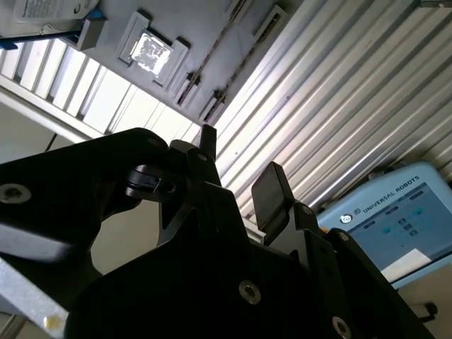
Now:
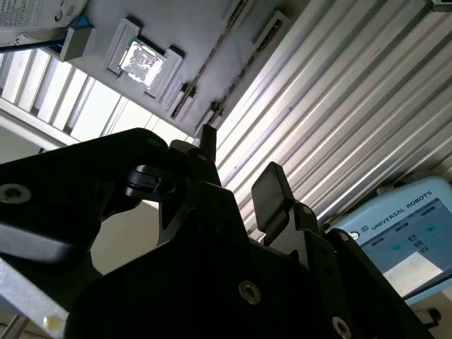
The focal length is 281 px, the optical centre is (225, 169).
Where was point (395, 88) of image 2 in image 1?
[386, 79]
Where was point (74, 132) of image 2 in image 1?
[86, 118]
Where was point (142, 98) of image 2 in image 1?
[151, 86]
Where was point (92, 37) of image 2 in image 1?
[105, 29]
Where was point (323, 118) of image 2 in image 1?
[318, 107]
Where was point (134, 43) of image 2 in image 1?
[144, 34]
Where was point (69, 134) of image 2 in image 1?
[81, 120]
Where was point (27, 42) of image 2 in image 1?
[50, 32]
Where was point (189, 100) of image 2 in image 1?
[194, 88]
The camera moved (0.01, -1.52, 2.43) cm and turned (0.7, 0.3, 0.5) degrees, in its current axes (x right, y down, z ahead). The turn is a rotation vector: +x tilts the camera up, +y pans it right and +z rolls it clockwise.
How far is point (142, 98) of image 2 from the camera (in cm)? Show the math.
Same point in image 1: (151, 86)
Lens distortion: small
Without the rotation = (151, 86) rotated by (-0.7, -0.3, -0.5) degrees = (149, 90)
Parallax in y = 90 - 98 = -8 px, too small to triangulate
Depth: about 30.3 cm
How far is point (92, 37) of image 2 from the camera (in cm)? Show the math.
Same point in image 1: (105, 29)
Lens distortion: small
Without the rotation = (105, 29) rotated by (-0.7, -0.3, -0.5) degrees = (103, 34)
Parallax in x = 103 - 92 = 11 px
Pixels from centre = 103 - 225 = -122 px
Depth = (focal length * move right - pixels from centre * move ahead) / parallax = (281 * 0.01 - (-122) * 2.43) / 11 = (2.81 - (-296.46)) / 11 = 299.27 / 11 = 27.2 cm
